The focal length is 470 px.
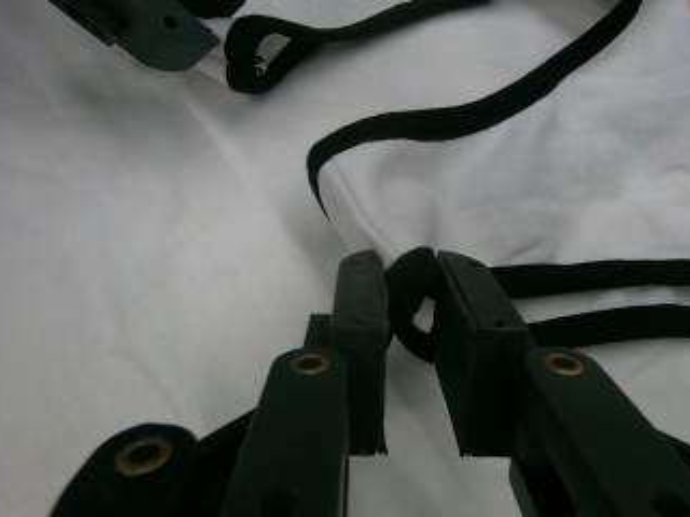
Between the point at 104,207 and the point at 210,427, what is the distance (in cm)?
6.8

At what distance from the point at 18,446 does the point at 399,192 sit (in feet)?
0.354

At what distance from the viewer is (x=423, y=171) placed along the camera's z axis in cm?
13.2

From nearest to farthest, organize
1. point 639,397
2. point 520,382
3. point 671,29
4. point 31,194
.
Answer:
point 520,382
point 639,397
point 31,194
point 671,29

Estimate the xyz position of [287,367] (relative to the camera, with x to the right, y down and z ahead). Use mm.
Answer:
(-8, 15, 63)

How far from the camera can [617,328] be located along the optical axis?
11.1cm

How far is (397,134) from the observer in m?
0.136

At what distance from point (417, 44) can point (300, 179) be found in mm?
72

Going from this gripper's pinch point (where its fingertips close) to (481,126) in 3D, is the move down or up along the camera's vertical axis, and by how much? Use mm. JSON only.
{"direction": "up", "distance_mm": 48}

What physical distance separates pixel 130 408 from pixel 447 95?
133 millimetres

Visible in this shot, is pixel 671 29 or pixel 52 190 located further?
pixel 671 29

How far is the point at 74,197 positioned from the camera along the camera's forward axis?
0.134 m

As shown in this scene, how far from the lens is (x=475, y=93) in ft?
0.522

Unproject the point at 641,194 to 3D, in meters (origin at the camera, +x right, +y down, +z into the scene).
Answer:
(0.090, -0.019, 0.137)

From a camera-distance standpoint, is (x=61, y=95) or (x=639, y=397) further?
(x=61, y=95)

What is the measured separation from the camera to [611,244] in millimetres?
124

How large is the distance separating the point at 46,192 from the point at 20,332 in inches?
1.58

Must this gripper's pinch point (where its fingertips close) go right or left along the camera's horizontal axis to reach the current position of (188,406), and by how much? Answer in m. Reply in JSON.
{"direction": "left", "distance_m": 0.051}

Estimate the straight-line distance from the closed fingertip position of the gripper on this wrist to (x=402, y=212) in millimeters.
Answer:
20

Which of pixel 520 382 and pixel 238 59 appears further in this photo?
pixel 238 59

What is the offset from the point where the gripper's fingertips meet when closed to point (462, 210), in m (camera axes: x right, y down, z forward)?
(0.019, -0.020, 0.014)

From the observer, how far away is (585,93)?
6.17 inches

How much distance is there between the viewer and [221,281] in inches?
4.99

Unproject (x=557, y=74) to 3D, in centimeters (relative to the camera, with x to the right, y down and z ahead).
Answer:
(7.4, -6.4, 16.0)

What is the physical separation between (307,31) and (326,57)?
11 mm

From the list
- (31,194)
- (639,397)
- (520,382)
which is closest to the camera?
(520,382)

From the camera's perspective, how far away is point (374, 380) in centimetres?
6.9
